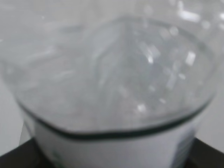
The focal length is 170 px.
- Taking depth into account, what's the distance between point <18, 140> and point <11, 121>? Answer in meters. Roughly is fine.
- 0.04 meters
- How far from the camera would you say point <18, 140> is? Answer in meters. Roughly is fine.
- 0.35 meters
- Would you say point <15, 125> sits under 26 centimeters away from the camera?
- No
